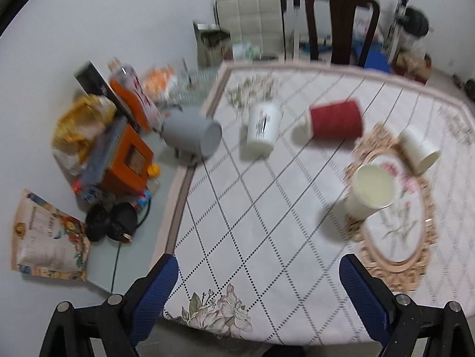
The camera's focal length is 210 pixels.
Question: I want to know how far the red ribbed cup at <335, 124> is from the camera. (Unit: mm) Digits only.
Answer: 363

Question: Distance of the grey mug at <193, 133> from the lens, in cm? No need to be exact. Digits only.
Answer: 37

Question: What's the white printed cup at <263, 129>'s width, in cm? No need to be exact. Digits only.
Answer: 6

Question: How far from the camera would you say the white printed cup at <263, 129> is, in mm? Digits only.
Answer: 377

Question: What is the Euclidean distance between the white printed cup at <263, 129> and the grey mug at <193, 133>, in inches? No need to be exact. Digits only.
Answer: 5

